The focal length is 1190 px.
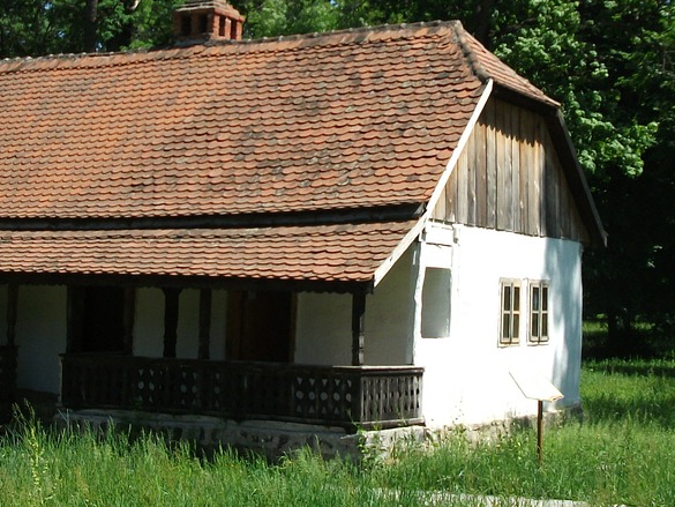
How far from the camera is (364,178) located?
56.4 feet

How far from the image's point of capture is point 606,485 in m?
12.1

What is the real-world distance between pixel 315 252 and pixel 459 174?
313 cm

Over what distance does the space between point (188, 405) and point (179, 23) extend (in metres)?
11.3

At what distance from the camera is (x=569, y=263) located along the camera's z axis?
72.5 ft

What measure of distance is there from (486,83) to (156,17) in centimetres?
2528

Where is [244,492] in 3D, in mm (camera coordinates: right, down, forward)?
(-895, 2284, 11584)

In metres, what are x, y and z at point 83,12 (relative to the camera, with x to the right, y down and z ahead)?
(-9.10, -8.65, 42.56)

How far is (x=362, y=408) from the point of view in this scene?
50.7ft

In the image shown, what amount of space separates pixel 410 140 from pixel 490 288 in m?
2.96

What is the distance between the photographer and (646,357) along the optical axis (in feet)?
118

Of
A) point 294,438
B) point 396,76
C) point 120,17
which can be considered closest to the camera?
point 294,438

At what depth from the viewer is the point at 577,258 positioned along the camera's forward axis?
22.7 metres

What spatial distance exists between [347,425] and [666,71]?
55.4 ft

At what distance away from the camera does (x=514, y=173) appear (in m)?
19.8

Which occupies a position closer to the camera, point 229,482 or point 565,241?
point 229,482

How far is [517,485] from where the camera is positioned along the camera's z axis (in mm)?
12411

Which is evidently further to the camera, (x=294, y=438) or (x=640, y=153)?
(x=640, y=153)

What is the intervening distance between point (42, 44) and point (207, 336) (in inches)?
1177

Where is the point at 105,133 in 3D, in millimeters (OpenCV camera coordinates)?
(-4207, -2183, 21642)

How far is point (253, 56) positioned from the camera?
22.1 meters

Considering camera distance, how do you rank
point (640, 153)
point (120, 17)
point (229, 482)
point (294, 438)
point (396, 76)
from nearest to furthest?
point (229, 482) → point (294, 438) → point (396, 76) → point (640, 153) → point (120, 17)

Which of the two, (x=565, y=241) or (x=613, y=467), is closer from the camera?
(x=613, y=467)
